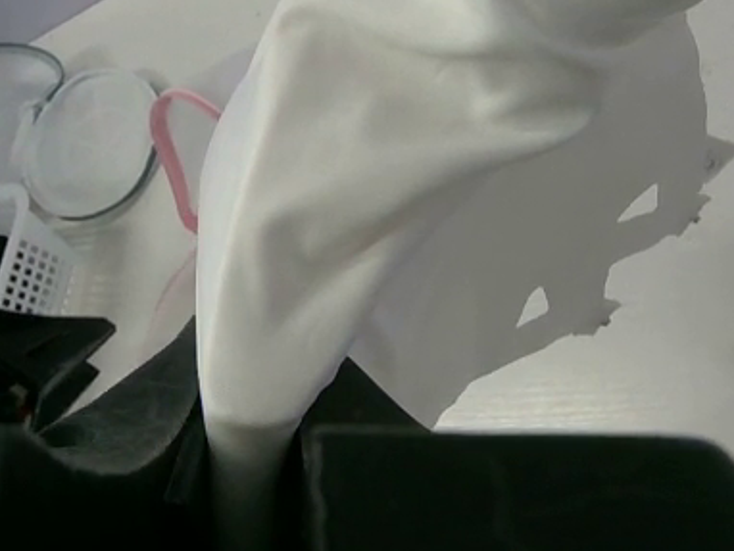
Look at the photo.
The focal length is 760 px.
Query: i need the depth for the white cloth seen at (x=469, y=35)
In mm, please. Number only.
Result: 93
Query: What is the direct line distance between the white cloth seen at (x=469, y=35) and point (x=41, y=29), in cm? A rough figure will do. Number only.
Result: 98
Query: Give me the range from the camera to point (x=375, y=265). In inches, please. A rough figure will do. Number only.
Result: 4
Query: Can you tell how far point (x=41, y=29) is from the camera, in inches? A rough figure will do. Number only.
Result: 36
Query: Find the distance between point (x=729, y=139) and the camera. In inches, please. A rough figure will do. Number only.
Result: 17
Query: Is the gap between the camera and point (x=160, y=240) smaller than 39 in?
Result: Yes
